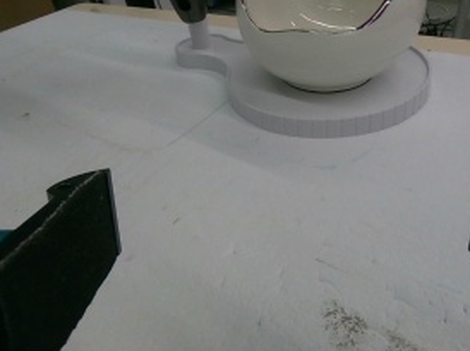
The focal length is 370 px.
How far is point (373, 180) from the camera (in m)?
0.22
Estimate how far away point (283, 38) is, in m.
0.24
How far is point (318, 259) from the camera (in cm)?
18.0
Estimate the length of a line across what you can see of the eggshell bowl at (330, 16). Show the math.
Actual span ≈ 11.7 cm
Edge pixels: (241, 27), (419, 27)
Apparent span = 419 - 241 = 178 px
